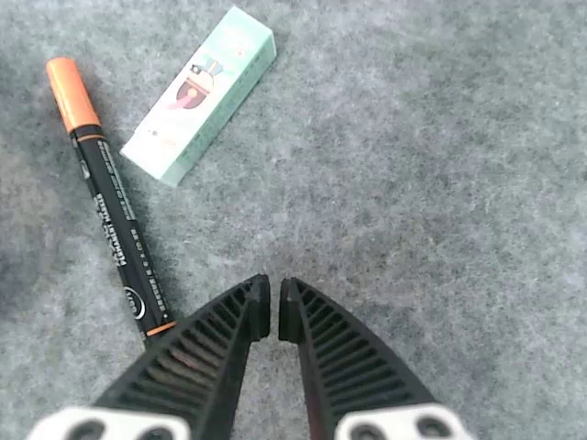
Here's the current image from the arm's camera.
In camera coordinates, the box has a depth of 135 millimeters.
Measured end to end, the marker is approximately 100 millimeters.
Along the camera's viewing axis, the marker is 137 millimeters out.
